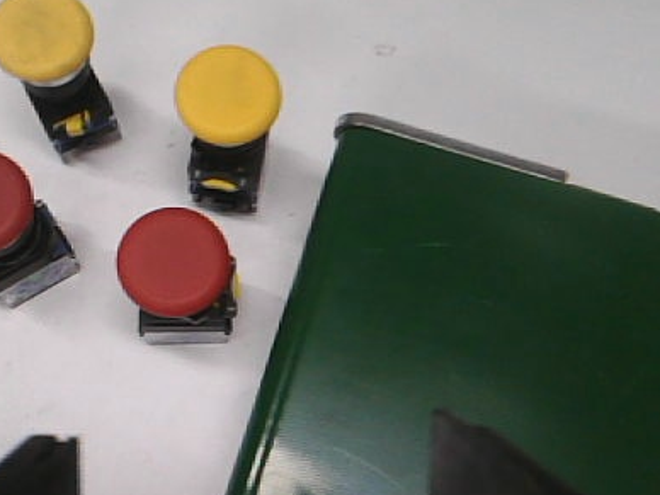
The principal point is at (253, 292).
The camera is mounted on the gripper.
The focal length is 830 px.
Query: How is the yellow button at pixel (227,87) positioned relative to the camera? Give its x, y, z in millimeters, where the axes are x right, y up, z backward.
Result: (-9, 73, -300)
